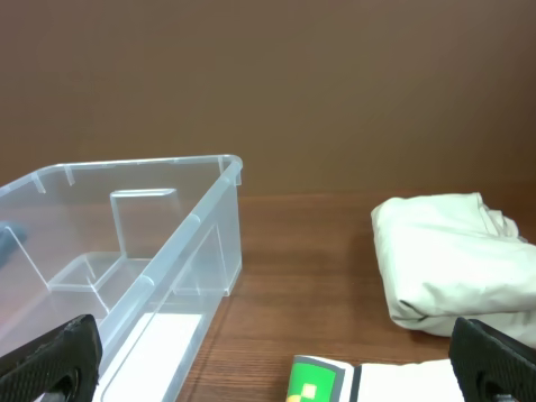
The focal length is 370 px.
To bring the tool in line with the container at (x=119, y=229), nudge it left.
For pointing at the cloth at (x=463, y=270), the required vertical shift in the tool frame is down.
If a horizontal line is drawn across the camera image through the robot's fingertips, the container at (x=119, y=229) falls above it.
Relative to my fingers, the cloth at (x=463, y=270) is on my right.
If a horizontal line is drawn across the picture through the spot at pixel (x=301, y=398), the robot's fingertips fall above it.
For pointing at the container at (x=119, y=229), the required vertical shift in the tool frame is down.
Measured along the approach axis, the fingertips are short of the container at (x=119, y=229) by 35.2 cm.
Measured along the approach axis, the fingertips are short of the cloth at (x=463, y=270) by 18.4 cm.
